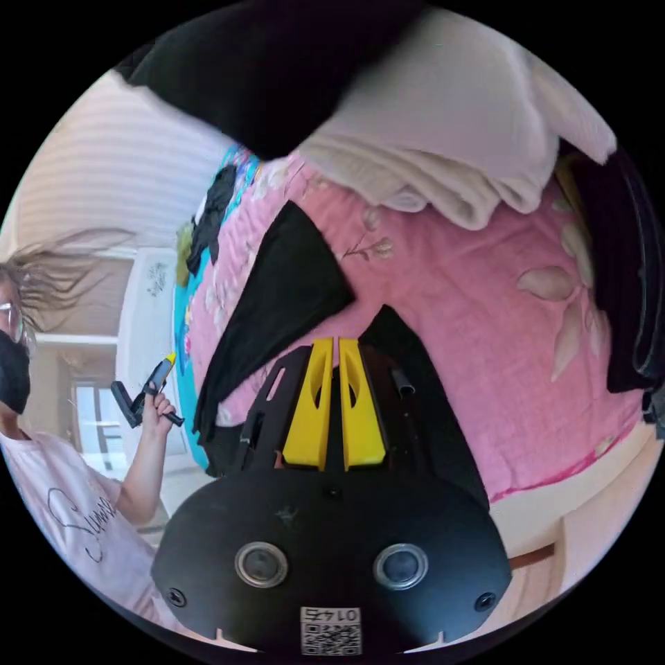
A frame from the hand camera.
**Camera-to-spot at [202, 248] range?**
Around 84.7 cm.

**What's the depth to the spot at [302, 330]?**
Around 30.4 cm.

**how far behind the spot at [344, 199], depth-wise, is the spot at [269, 273]?**
Around 11.6 cm.

**How much distance lies between the spot at [188, 249] and the spot at [302, 330], point to point?**
Around 133.1 cm.

**Could you estimate how far the spot at [479, 472] is from the camera?**
Around 14.2 cm.

